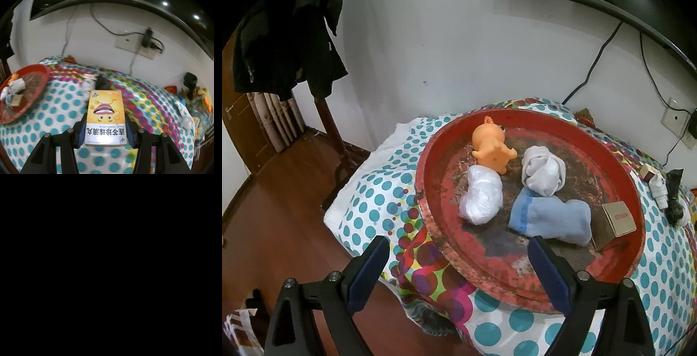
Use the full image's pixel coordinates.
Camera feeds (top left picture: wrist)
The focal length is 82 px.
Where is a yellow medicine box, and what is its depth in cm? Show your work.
Pixel: (105, 118)
Edge pixels: (86, 117), (124, 118)
Size in the image = sqrt((124 - 86)^2 + (118 - 117)^2) = 38 px
True size: about 5.0 cm
Distance from the camera = focal length * true size / size in the image = 82 * 5.0 / 38 = 10.8 cm
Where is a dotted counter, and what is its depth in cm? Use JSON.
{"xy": [56, 118], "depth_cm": 17.6}
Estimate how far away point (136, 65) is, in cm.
33.5
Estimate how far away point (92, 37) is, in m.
0.299
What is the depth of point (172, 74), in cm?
29.3
